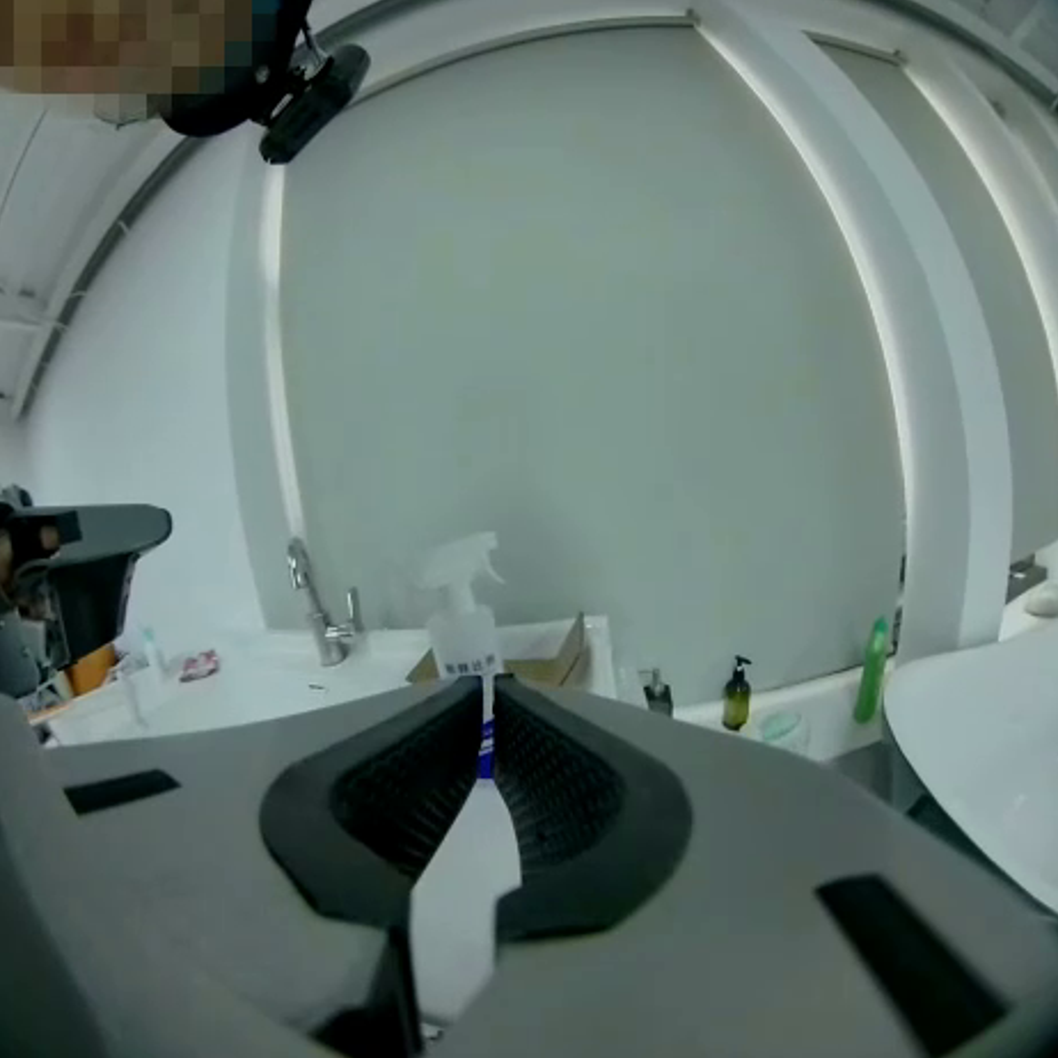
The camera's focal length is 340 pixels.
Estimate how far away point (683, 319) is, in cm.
62.7
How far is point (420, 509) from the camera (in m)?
0.798
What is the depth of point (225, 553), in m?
0.739
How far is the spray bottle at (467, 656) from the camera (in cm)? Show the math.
True size ≈ 5.7 cm
Edge pixels: (435, 660), (499, 653)
Apparent size = √((499 - 435)² + (660 - 653)²) = 64 px
Depth = focal length · true size / apparent size = 340 · 5.7 / 64 = 30.3 cm
